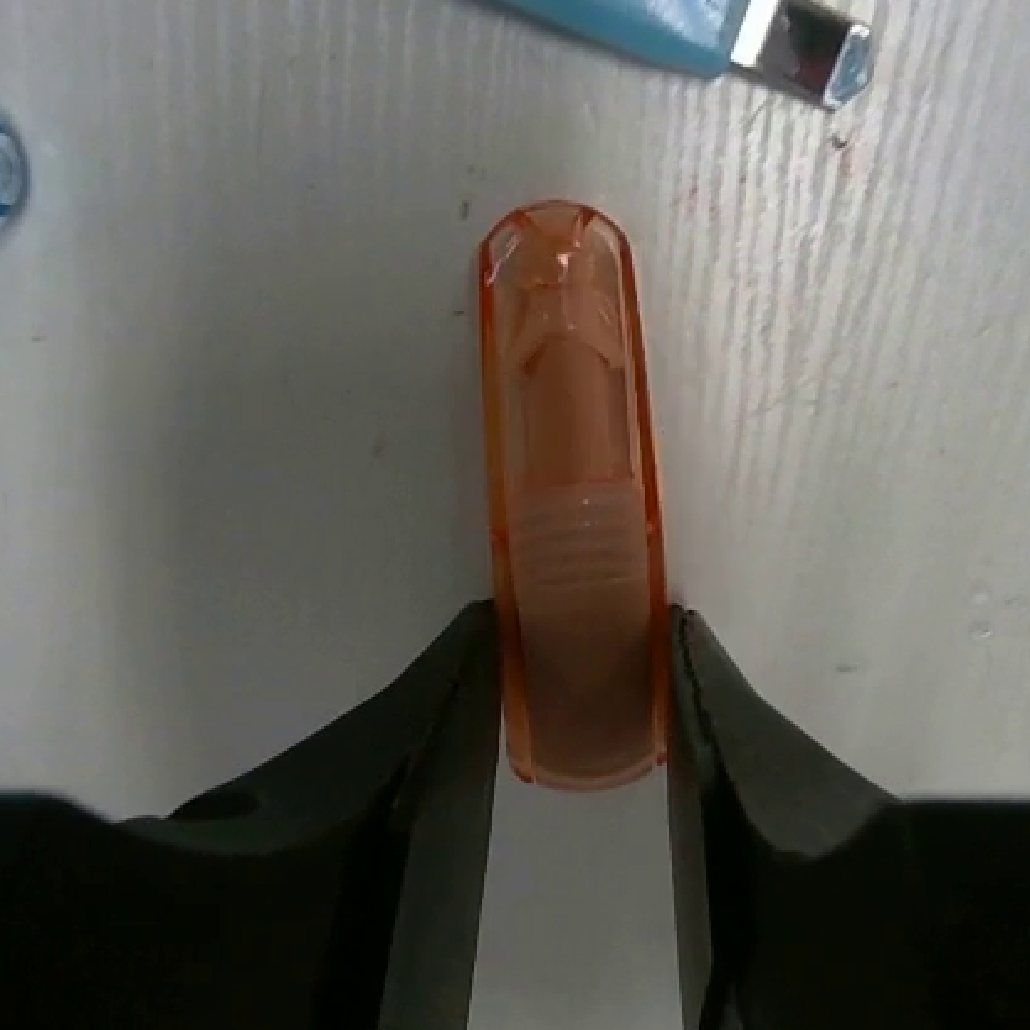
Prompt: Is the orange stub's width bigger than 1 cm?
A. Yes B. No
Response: A. Yes

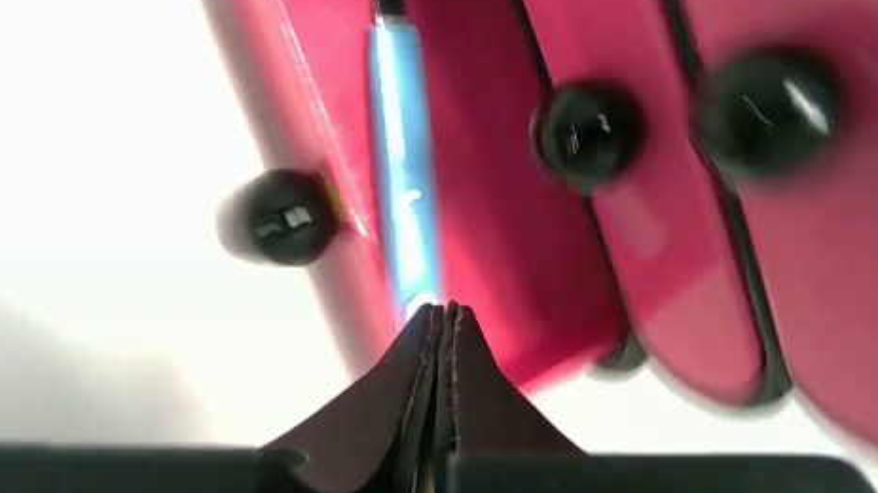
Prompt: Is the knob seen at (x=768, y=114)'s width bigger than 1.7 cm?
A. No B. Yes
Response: B. Yes

